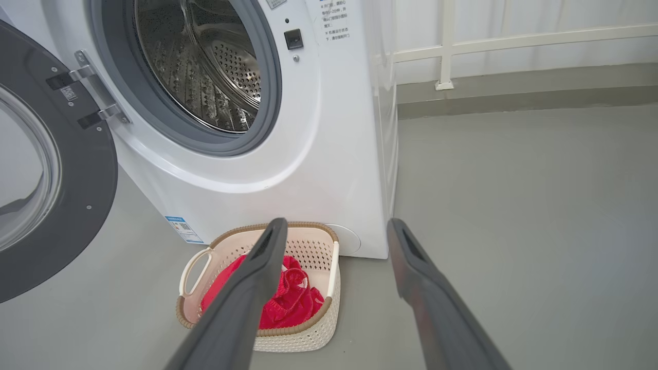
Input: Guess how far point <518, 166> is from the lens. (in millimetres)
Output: It's about 667mm away.
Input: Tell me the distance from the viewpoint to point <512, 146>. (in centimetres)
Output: Looks like 73.0cm.
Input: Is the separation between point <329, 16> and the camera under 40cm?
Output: Yes.
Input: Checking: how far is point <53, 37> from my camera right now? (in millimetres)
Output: It's roughly 373mm from the lens.
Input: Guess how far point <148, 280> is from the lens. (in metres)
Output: Somewhere near 0.636m.
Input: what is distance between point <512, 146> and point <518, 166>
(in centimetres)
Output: 9.2cm
